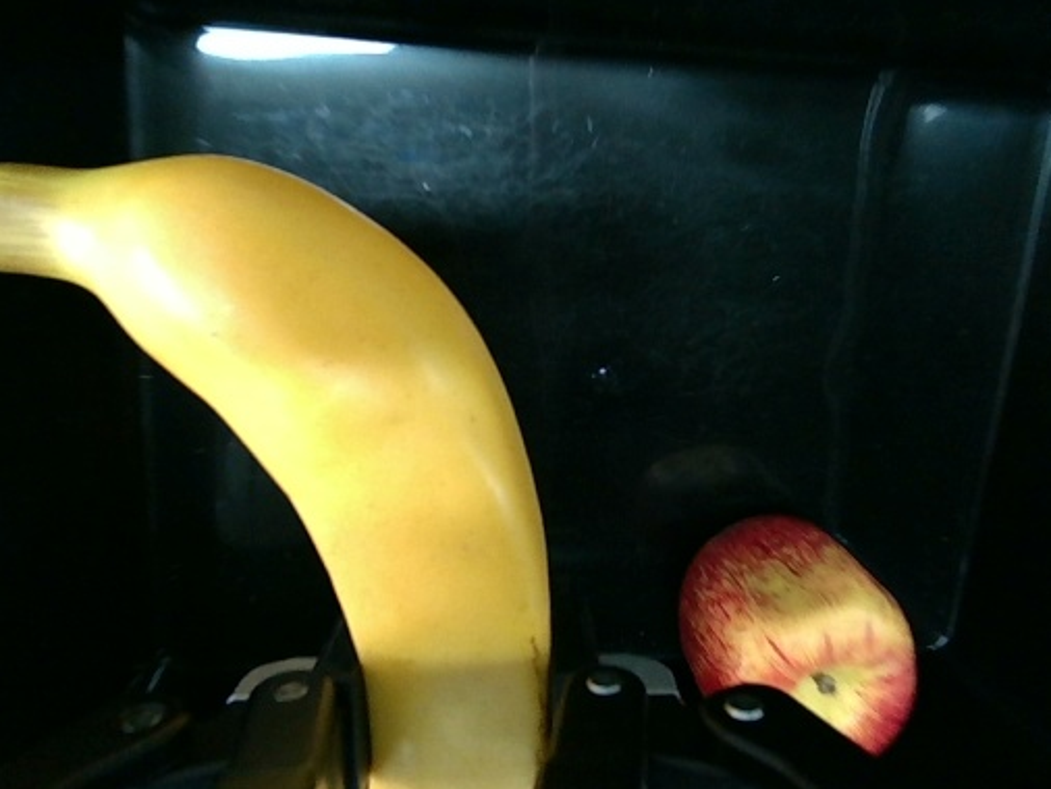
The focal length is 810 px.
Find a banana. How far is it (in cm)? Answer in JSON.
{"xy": [333, 351], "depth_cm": 11.8}
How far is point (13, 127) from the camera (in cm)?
18.0
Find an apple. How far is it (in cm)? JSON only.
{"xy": [786, 613], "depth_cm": 23.4}
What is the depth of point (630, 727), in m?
0.107
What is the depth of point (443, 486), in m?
0.124
